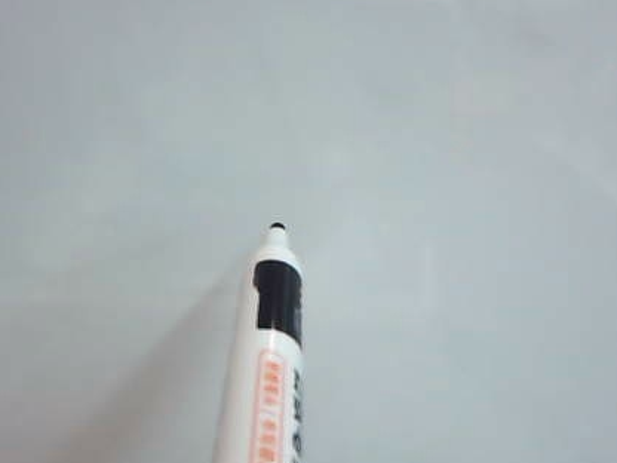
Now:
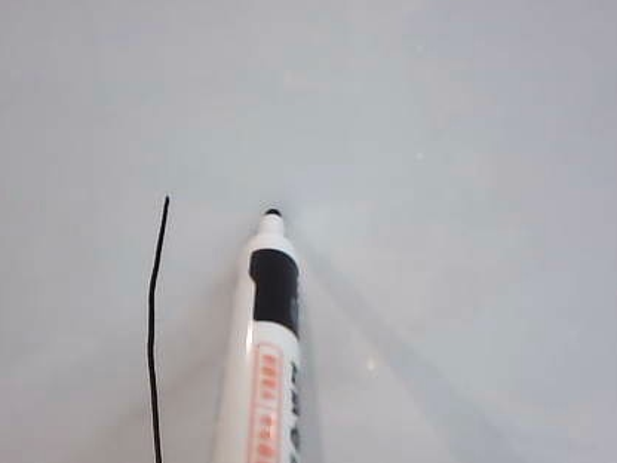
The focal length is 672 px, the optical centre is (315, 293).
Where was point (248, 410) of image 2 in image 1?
moved
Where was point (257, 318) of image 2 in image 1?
moved
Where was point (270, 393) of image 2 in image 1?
moved
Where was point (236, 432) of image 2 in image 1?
moved
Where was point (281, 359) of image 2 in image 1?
moved
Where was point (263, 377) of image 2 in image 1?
moved
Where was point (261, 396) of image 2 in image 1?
moved
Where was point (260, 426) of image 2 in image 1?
moved
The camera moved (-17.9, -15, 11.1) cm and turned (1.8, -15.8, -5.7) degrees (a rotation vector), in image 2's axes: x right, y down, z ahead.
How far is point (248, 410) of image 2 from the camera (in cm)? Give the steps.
Same point in image 1: it moved, so can't triangulate
Estimated depth ≈ 11.3 cm
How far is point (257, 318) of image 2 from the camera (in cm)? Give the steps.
Same point in image 1: it moved, so can't triangulate
Estimated depth ≈ 13.8 cm
